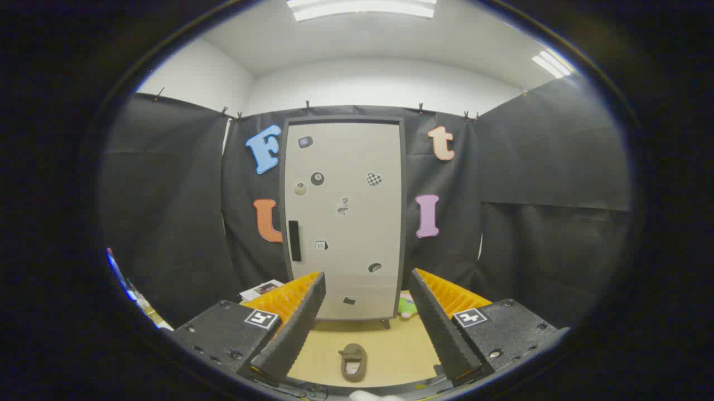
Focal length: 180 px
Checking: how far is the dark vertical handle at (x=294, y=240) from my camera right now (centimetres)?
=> That's 53.0 centimeters.
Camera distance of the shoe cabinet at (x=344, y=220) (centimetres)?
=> Roughly 53.4 centimeters.
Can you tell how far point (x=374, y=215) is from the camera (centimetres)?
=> Maybe 53.7 centimeters.
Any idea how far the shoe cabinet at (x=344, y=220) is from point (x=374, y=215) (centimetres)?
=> 9.0 centimeters
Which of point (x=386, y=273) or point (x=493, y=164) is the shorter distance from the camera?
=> It's point (x=386, y=273).
